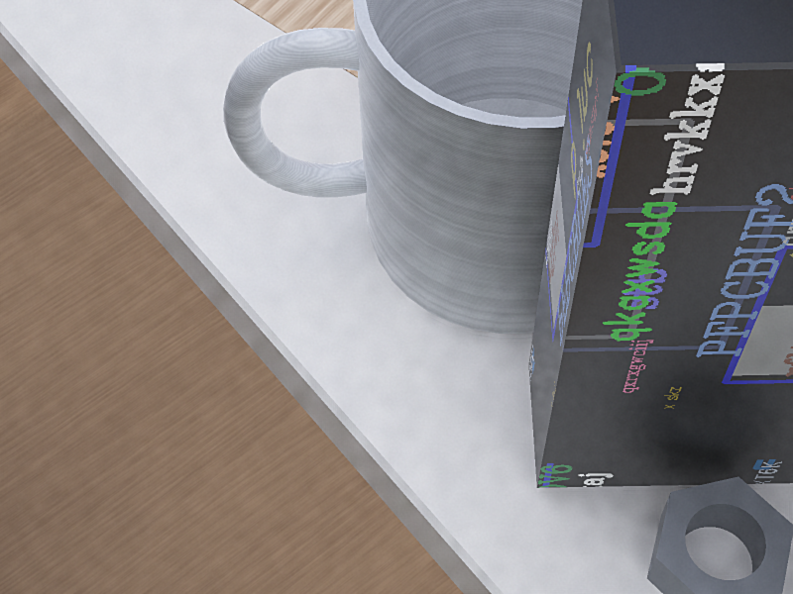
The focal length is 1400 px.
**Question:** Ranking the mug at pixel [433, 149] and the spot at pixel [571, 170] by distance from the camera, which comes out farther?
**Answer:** The mug at pixel [433, 149]

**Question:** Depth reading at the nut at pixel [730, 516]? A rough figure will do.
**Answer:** Approximately 0.37 m

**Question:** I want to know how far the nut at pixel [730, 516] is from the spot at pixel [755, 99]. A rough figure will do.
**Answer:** Approximately 0.16 m

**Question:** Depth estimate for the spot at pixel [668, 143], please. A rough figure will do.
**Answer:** Approximately 0.24 m

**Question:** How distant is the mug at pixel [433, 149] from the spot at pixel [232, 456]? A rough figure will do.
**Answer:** Approximately 0.94 m

